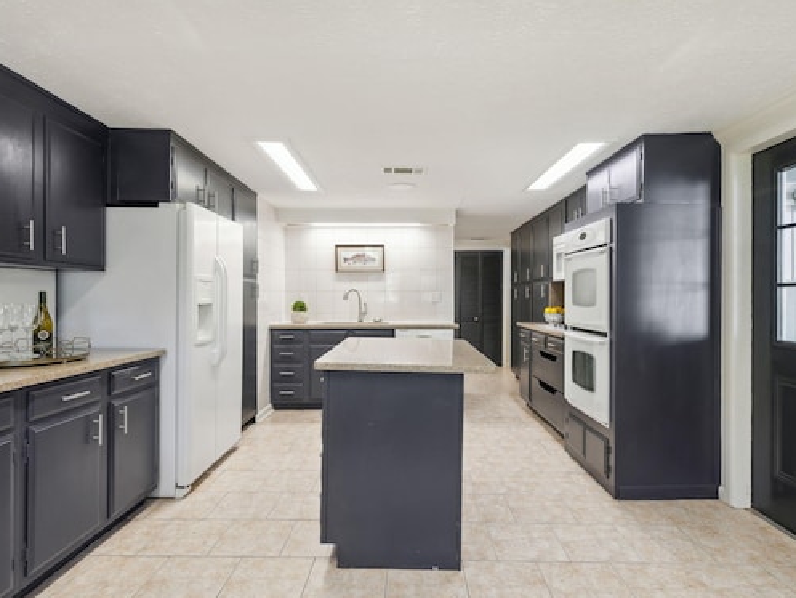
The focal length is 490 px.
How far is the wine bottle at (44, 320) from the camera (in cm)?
250.6
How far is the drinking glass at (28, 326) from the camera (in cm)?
235.0
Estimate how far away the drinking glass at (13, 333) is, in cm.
229.0
